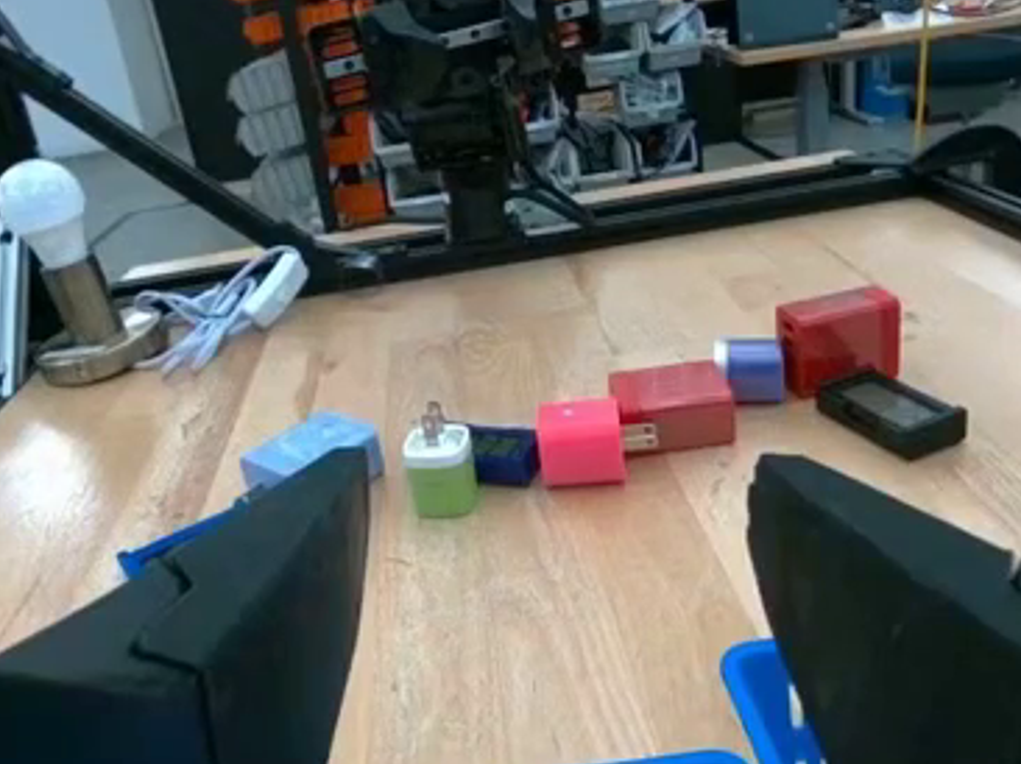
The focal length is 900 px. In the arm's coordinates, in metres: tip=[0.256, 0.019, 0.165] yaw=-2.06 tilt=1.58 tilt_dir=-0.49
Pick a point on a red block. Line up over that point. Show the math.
Red block: at (838, 327)
Spot straight below the gripper: below the image
Error right in the image ≈ 0.157 m
Error up in the image ≈ 0.331 m
Image right, in the arm's axes = (cos(yaw), sin(yaw)) = (cos(-2.06), sin(-2.06)) = (-0.470, -0.883)
Image up, in the arm's axes = (-sin(yaw), cos(yaw)) = (0.883, -0.470)
Move = error right * image right + error up * image up = 0.157 * (-0.470, -0.883) + 0.331 * (0.883, -0.470) = (0.218, -0.294) m
Goal = tip + move = (0.256, 0.019) + (0.218, -0.294) = (0.474, -0.275) m
Distance to move = sqrt(0.218^2 + (-0.294)^2) = 0.366 m
Lined up before moving (within 0.02 m)? 0.366 >= 0.02, so no
